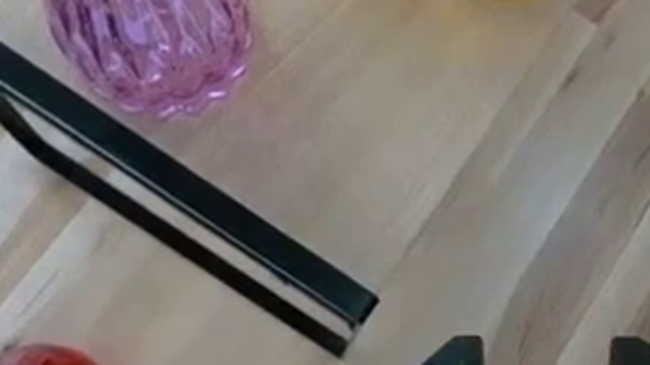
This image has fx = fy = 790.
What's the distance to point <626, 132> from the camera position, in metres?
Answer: 0.473 m.
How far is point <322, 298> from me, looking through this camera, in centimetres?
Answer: 27.1 cm.
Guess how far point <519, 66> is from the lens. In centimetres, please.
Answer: 32.7 cm.
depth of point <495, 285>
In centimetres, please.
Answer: 44.8 cm.
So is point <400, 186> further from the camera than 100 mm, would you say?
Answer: Yes.
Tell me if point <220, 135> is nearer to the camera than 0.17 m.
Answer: No.
